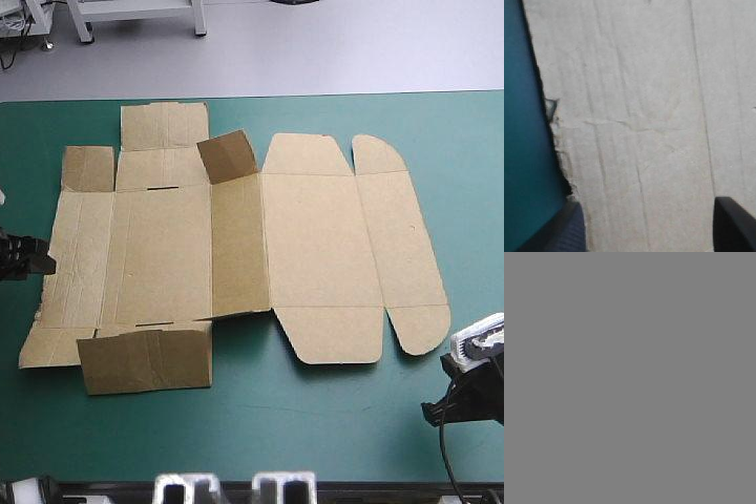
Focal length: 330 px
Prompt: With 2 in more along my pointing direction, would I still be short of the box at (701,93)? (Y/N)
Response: Y

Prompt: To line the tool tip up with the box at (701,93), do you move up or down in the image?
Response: up

